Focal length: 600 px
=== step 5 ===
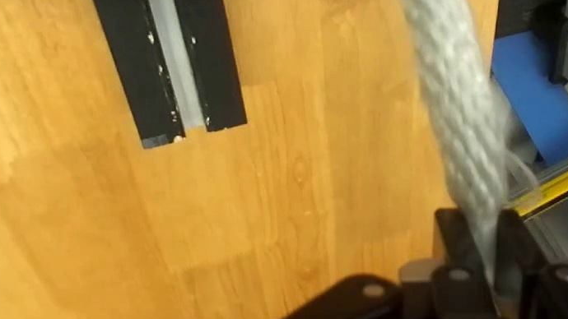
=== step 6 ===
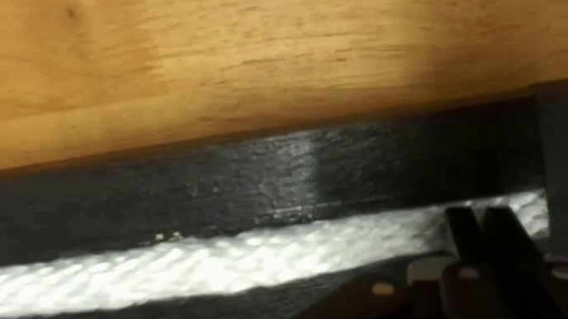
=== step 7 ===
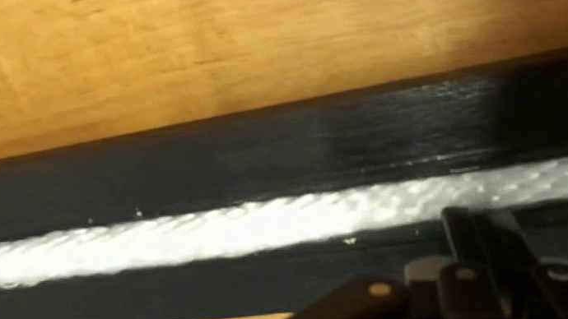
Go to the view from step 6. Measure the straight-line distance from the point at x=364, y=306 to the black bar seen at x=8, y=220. 0.126 m
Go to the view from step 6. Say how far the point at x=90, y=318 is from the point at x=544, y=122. 0.148 m
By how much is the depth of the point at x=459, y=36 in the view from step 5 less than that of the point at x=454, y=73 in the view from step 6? 0.062 m
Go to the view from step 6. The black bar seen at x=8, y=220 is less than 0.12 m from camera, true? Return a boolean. False
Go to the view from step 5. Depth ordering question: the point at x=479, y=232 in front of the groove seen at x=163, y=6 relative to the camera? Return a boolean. True
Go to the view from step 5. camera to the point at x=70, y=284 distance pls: 0.522 m
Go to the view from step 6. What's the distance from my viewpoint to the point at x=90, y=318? 0.196 m
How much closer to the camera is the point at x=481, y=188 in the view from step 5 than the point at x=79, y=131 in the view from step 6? 0.092 m
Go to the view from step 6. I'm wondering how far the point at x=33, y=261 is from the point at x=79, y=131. 0.062 m
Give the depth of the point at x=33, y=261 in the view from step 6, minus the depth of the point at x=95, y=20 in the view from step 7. -0.058 m
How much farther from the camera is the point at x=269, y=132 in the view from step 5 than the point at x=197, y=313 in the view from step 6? 0.299 m
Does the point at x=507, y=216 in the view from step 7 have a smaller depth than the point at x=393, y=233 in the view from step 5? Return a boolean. True
